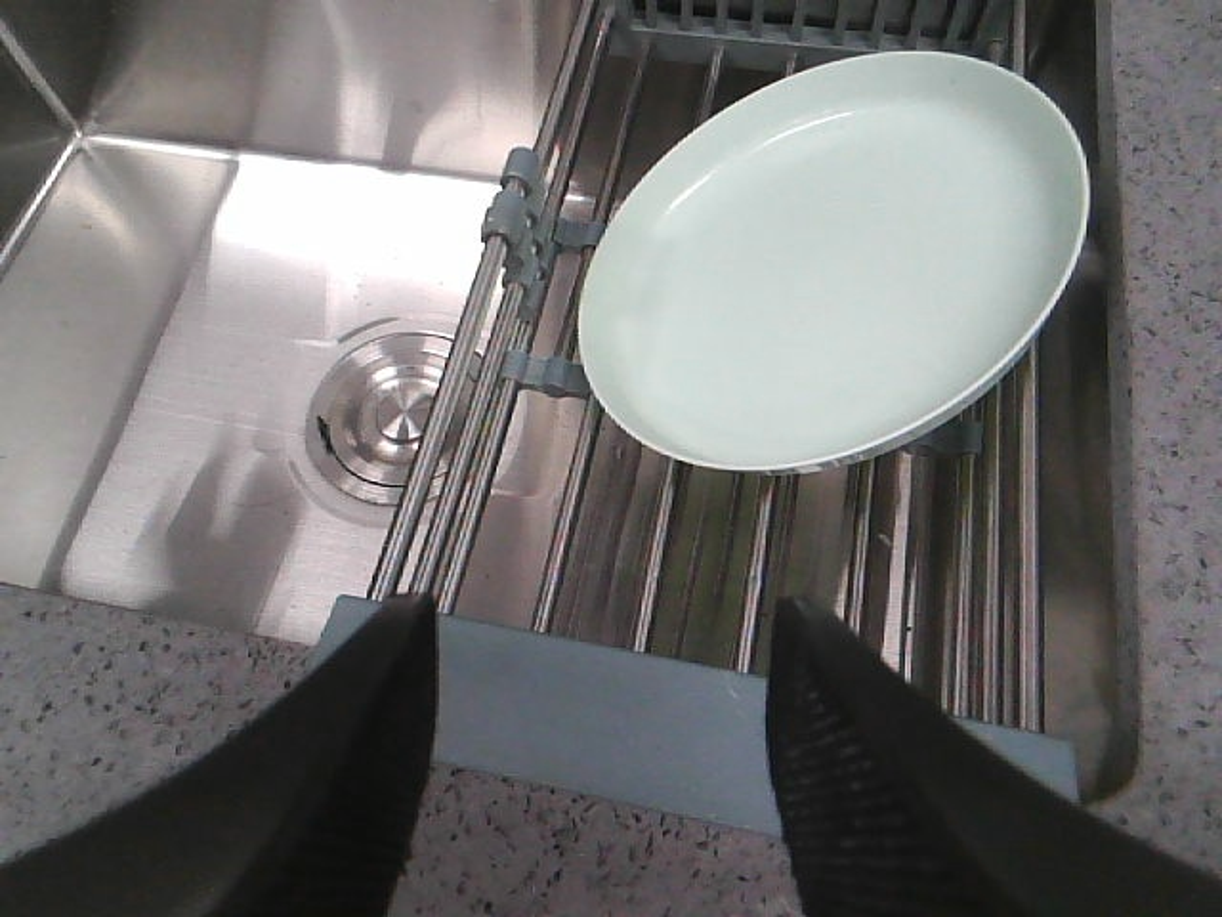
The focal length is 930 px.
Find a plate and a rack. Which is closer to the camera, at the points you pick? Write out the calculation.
Plate: pixel (835, 258), depth ~ 33.5 cm
Rack: pixel (726, 717), depth ~ 23.3 cm
Comparison: 23.3 < 33.5
Closer to the camera: rack
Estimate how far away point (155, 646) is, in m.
0.26
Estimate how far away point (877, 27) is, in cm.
39.6
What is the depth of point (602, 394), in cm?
33.2
